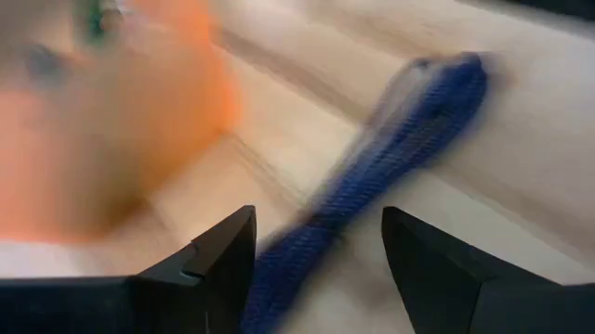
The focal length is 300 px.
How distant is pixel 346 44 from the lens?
14.7cm

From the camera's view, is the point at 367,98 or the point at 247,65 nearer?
the point at 367,98

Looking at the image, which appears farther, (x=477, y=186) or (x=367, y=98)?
(x=367, y=98)

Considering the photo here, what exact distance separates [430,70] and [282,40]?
0.257ft

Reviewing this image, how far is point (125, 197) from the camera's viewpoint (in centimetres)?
13.4

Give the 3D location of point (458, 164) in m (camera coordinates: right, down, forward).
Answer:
(0.057, -0.002, 0.107)

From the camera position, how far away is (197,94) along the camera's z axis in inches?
5.74

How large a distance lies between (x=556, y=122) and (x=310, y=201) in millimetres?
93

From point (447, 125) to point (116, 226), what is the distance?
14.2cm

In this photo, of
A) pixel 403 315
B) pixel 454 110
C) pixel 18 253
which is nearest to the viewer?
pixel 403 315

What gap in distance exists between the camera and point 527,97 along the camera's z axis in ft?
0.369

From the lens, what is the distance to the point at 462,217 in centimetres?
9.9

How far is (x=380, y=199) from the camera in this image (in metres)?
0.108

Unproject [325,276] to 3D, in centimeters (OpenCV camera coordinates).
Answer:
(0.9, 3.6, 10.1)

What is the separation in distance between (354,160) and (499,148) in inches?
2.02

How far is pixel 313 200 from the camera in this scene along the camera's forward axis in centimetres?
11.4

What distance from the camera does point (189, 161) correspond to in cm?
13.7
